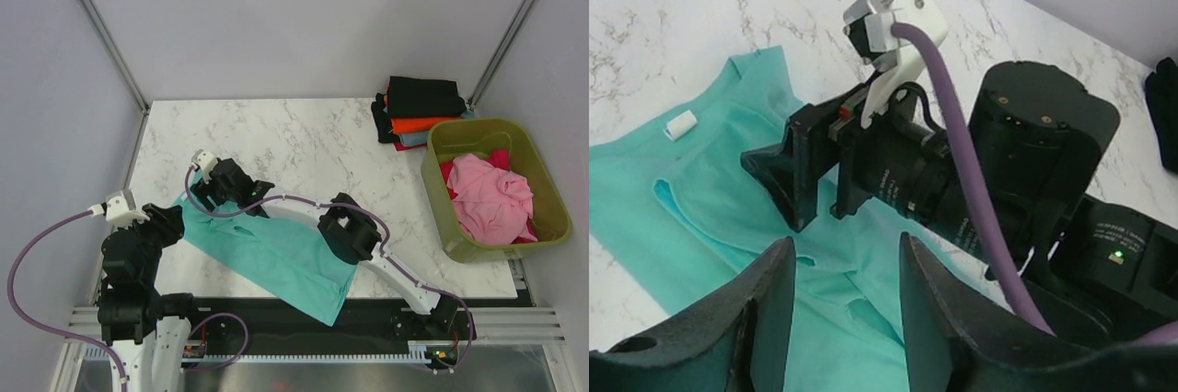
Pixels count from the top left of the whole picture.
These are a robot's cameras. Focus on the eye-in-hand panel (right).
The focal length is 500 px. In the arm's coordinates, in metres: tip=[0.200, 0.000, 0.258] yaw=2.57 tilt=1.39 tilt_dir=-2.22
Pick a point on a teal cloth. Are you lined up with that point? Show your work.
Teal cloth: at (626, 183)
Going straight down, the gripper lands at: (709, 366)
Error right in the picture ~ -0.080 m
Error up in the picture ~ 0.129 m
Picture right, in the arm's axes = (cos(yaw), sin(yaw)) = (cos(2.57), sin(2.57)) = (-0.841, 0.541)
Picture up, in the arm's axes = (-sin(yaw), cos(yaw)) = (-0.541, -0.841)
Move = error right * picture right + error up * picture up = -0.080 * (-0.841, 0.541) + 0.129 * (-0.541, -0.841) = (-0.003, -0.152) m
Target = tip + move = (0.200, 0.000) + (-0.003, -0.152) = (0.197, -0.152) m
Length of the move = sqrt((-0.003)**2 + (-0.152)**2) = 0.152 m
Lined up (within 0.02 m)? 0.152 >= 0.02, so no
